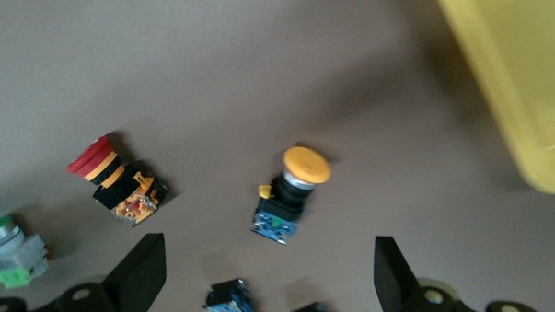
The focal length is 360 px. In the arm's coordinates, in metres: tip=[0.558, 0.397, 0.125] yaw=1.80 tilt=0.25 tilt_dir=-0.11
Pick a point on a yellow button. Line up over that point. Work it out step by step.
Yellow button: at (307, 165)
Going straight down, the gripper lands at: (295, 130)
Offset right in the picture ≈ 0.011 m
Offset up in the picture ≈ -0.018 m
Picture right, in the arm's axes = (cos(yaw), sin(yaw)) = (cos(1.80), sin(1.80)) = (-0.227, 0.974)
Picture up, in the arm's axes = (-sin(yaw), cos(yaw)) = (-0.974, -0.227)
Move = offset right × picture right + offset up × picture up = 0.011 × (-0.227, 0.974) + (-0.018) × (-0.974, -0.227) = (0.015, 0.015) m
Target = tip + move = (0.558, 0.397) + (0.015, 0.015) = (0.573, 0.412) m
Distance to move = √(0.015² + 0.015²) = 0.021 m
Lined up before moving (within 0.02 m)? 0.021 ≥ 0.02, so no
